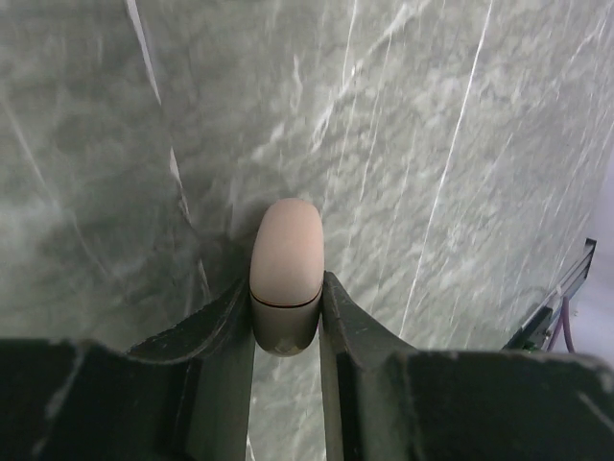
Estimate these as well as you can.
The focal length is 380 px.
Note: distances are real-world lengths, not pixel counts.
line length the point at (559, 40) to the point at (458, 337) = 252 millimetres.
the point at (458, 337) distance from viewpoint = 331 millimetres.
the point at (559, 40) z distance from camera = 286 millimetres.
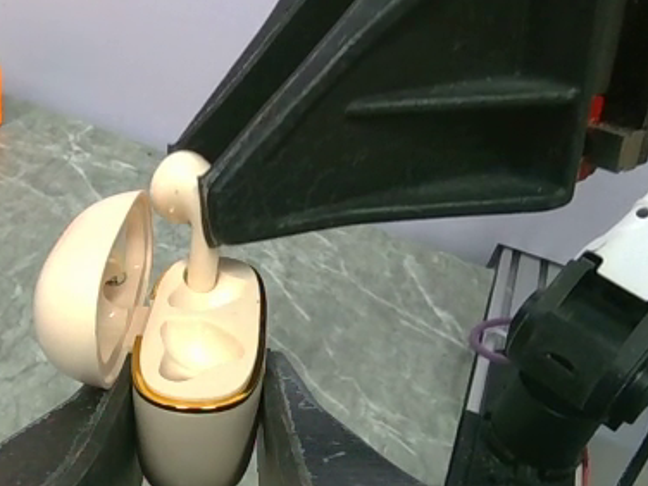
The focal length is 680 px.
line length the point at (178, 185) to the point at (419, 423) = 412 millimetres.
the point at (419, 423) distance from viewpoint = 506 millimetres.
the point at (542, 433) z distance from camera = 457 millimetres.
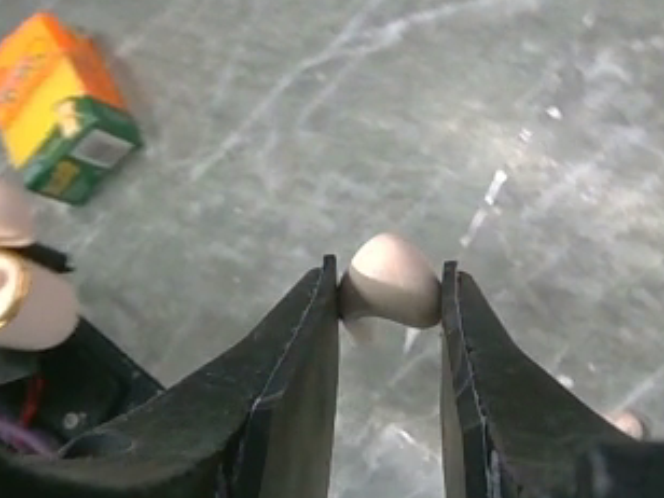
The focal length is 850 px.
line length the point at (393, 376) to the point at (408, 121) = 147 millimetres.
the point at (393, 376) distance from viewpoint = 466 millimetres.
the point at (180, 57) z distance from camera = 602 millimetres.
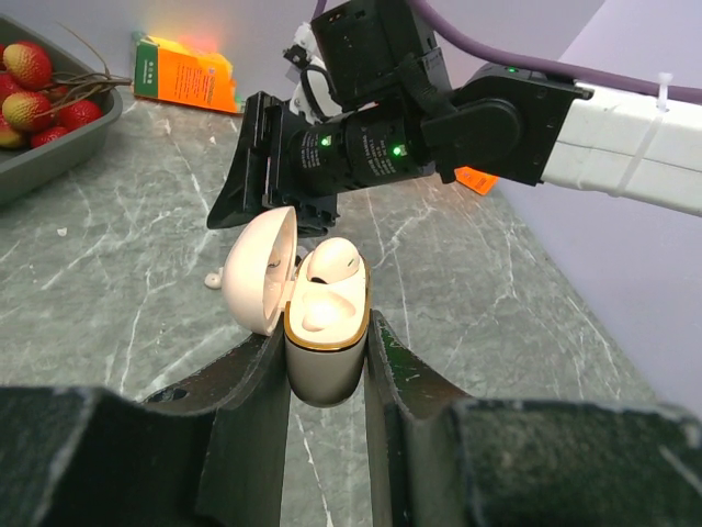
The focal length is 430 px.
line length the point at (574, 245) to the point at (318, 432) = 663 millimetres.
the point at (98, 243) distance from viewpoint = 416 millimetres.
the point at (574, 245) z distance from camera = 825 millimetres.
